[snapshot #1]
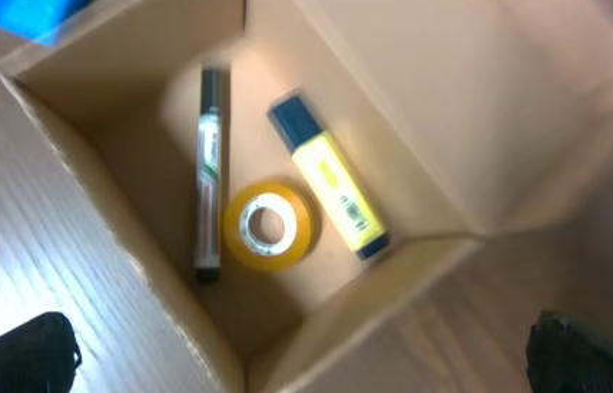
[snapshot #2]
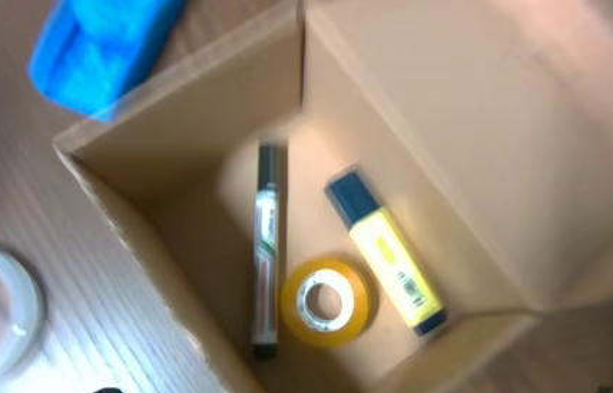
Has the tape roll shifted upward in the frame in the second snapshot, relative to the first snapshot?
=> no
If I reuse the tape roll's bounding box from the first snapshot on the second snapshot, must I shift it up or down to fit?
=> down
